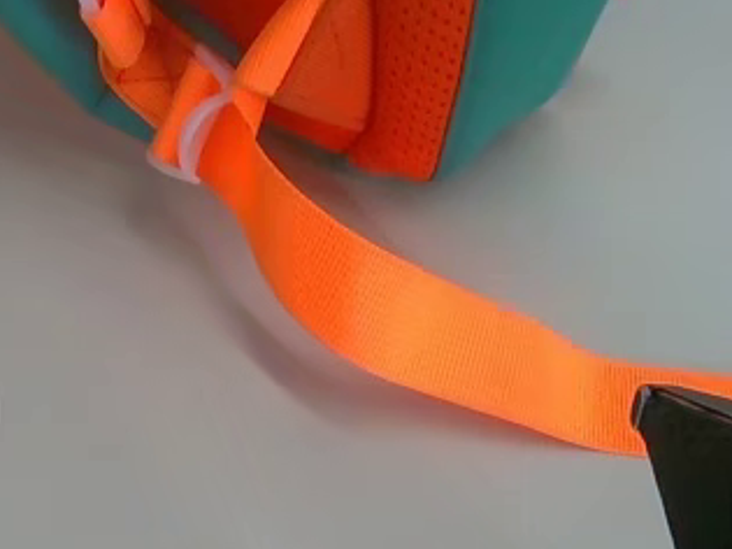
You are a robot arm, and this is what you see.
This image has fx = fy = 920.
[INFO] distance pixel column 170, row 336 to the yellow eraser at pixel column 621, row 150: Can't see any yellow eraser.
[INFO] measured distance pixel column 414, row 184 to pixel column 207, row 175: 58 millimeters.
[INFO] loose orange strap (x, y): column 507, row 336
